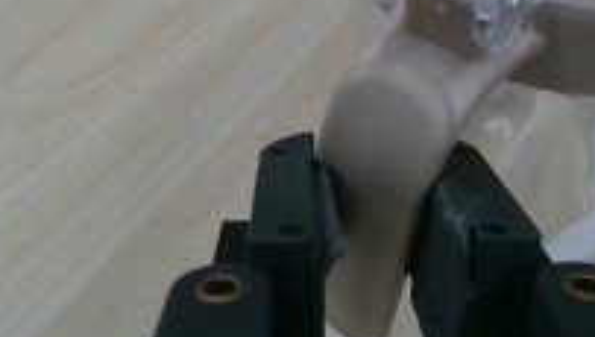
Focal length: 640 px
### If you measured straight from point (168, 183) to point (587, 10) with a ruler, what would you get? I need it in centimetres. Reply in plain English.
A string stretched from point (168, 183) to point (587, 10) would measure 13.2 centimetres.

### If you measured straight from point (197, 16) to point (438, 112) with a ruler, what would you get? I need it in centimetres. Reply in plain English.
A string stretched from point (197, 16) to point (438, 112) would measure 16.5 centimetres.

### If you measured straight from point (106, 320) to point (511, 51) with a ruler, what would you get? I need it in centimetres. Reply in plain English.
A string stretched from point (106, 320) to point (511, 51) would measure 12.6 centimetres.

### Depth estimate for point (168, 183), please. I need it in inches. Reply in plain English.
Measured from the camera, point (168, 183) is 7.3 inches away.

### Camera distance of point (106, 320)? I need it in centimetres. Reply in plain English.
Along the camera's viewing axis, point (106, 320) is 16.3 centimetres out.

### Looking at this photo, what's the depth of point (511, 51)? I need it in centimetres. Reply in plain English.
The range from the camera to point (511, 51) is 7.4 centimetres.

